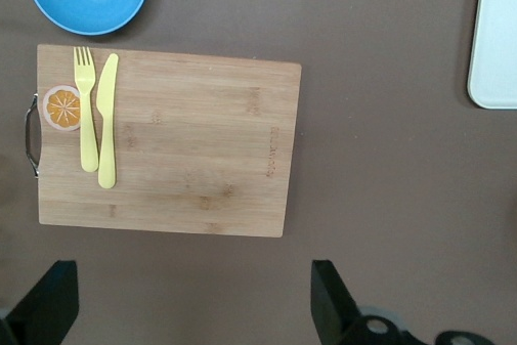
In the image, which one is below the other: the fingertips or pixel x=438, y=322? pixel x=438, y=322
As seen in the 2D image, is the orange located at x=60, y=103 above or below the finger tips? above
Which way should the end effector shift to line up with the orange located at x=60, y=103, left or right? left
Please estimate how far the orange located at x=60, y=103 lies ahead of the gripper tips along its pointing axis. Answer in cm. 33.4 centimetres
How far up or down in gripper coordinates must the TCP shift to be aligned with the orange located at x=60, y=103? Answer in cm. up by 5.2 centimetres
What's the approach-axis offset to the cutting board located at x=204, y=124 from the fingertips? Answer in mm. 349 millimetres
